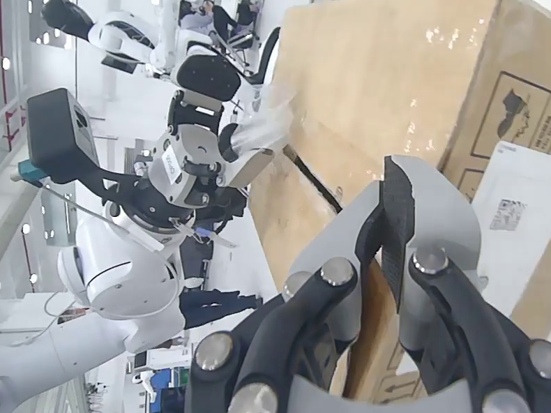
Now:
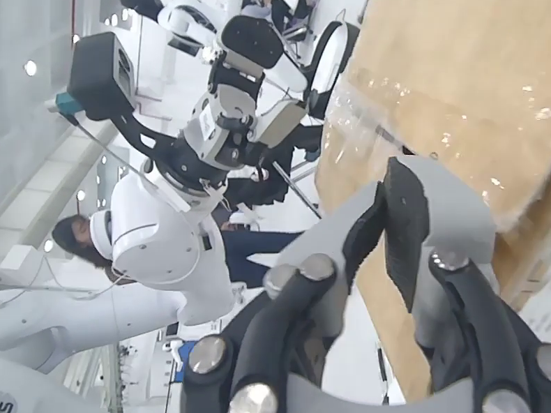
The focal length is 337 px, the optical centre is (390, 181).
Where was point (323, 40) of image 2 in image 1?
[268, 46]
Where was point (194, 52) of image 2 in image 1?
[131, 69]
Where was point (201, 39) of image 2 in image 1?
[137, 55]
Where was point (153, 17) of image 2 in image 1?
[84, 36]
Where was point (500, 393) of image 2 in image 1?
on the gripper
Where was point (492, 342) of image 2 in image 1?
on the gripper
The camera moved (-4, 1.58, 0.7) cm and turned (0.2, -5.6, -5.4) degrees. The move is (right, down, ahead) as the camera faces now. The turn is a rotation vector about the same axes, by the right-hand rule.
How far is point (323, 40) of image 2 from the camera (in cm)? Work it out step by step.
Same point in image 1: (268, 46)
Lens distortion: small
With the camera's turn undone = (268, 46) rotated by (-0.2, 5.6, 5.4) degrees = (317, 42)
Disparity in x = 317 - 323 = -6 px, too small to triangulate
Estimated depth ≈ 230.4 cm
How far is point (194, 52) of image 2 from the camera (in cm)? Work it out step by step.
Same point in image 1: (131, 69)
Lens distortion: too large to triangulate
Estimated depth ≈ 193.6 cm
